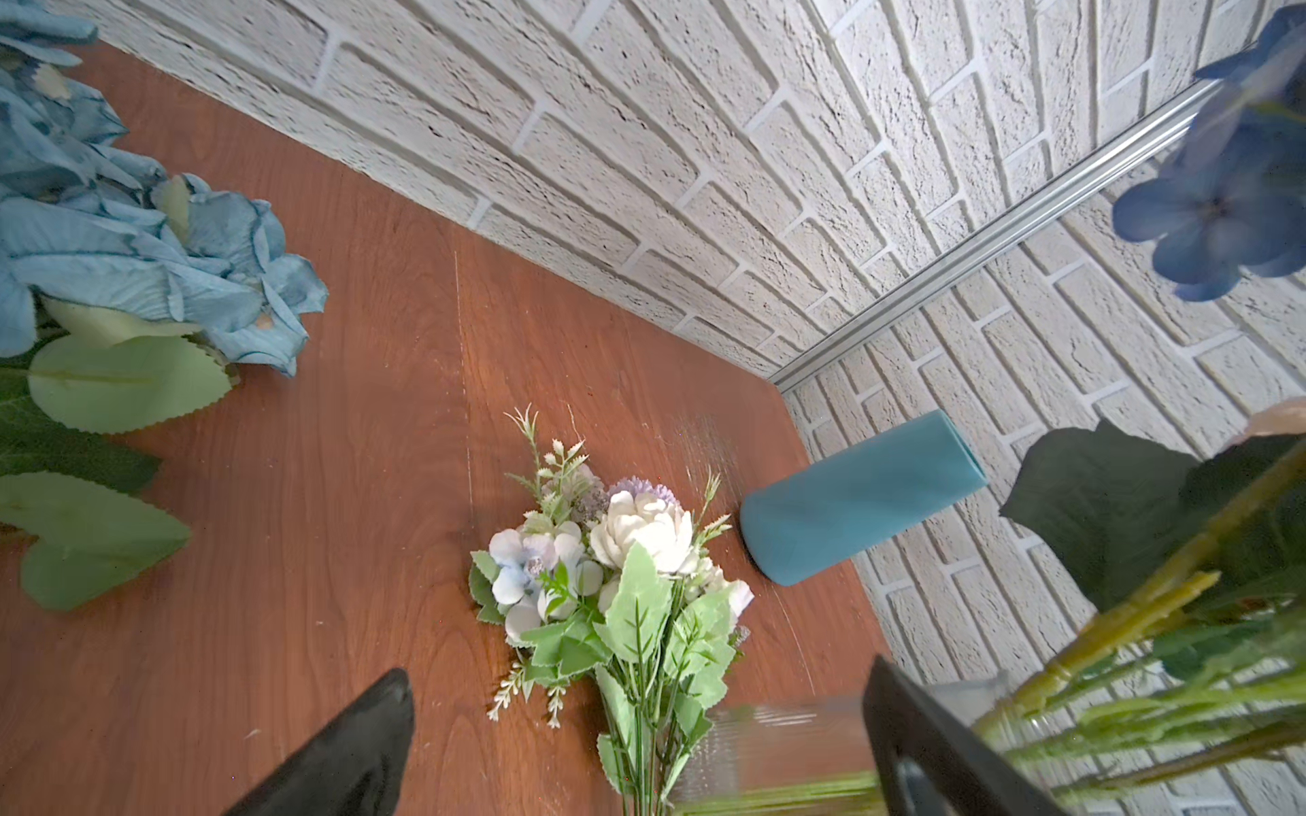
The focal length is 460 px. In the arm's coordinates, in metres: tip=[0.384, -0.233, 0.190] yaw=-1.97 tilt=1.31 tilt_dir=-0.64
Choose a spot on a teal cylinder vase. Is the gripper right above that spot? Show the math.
Teal cylinder vase: at (905, 474)
Spot straight below the gripper: (355, 795)
Gap right in the image: about 0.315 m
Gap up in the image: about 0.213 m
Image right, in the arm's axes = (cos(yaw), sin(yaw)) = (cos(-1.97), sin(-1.97)) = (-0.389, -0.921)
Image up, in the arm's axes = (-sin(yaw), cos(yaw)) = (0.921, -0.389)
Move = gap right * image right + gap up * image up = 0.315 * (-0.389, -0.921) + 0.213 * (0.921, -0.389) = (0.074, -0.373) m
New position = tip + move = (0.384, -0.233) + (0.074, -0.373) = (0.458, -0.606) m
Distance to move = sqrt(0.074^2 + (-0.373)^2) = 0.380 m
Lined up (within 0.02 m)? 0.380 >= 0.02, so no
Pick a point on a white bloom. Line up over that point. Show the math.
White bloom: at (650, 522)
Spot straight below the gripper: (355, 795)
Gap right in the image: about 0.071 m
Gap up in the image: about 0.099 m
Image right, in the arm's axes = (cos(yaw), sin(yaw)) = (cos(-1.97), sin(-1.97)) = (-0.389, -0.921)
Image up, in the arm's axes = (-sin(yaw), cos(yaw)) = (0.921, -0.389)
Move = gap right * image right + gap up * image up = 0.071 * (-0.389, -0.921) + 0.099 * (0.921, -0.389) = (0.064, -0.104) m
New position = tip + move = (0.384, -0.233) + (0.064, -0.104) = (0.448, -0.337) m
Distance to move = sqrt(0.064^2 + (-0.104)^2) = 0.122 m
Lined up already (within 0.02 m)? 0.122 >= 0.02, so no
